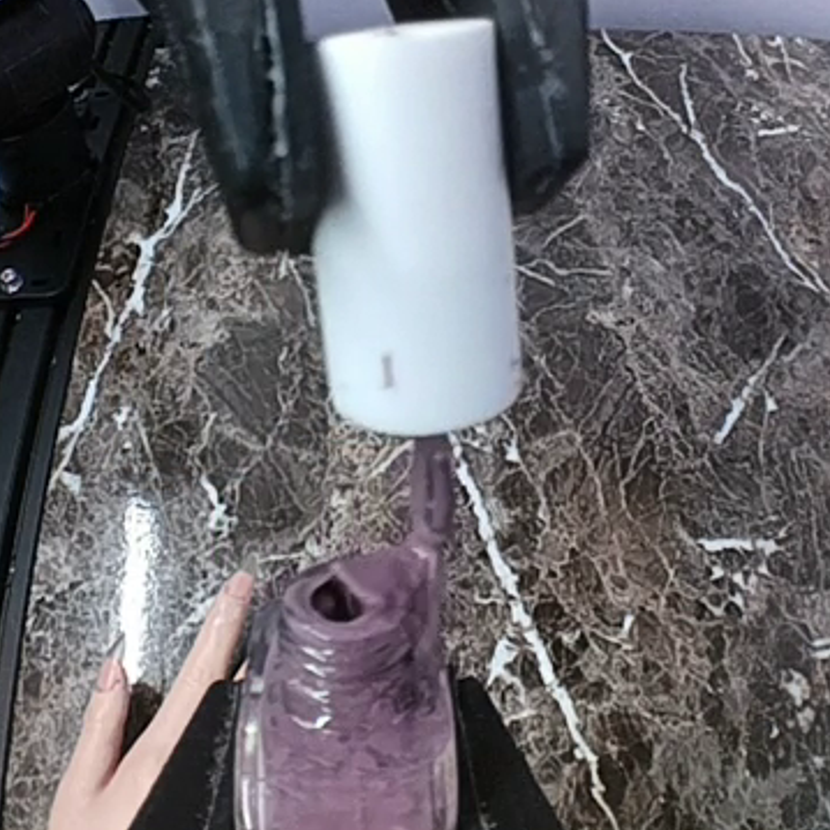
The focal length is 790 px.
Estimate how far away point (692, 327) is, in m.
0.394
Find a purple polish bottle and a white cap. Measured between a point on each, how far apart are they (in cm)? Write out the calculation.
Purple polish bottle: at (345, 754), depth ≈ 6.3 cm
White cap: at (417, 276), depth ≈ 5.7 cm
Offset in the image plane ≈ 4.2 cm
Depth offset = 6.3 − 5.7 = 0.6 cm
Total distance = √(offset in the image plane² + depth offset²) = √(4.2² + 0.6²) = 4.2 cm
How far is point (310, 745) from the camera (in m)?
0.064
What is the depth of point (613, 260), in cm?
42.6
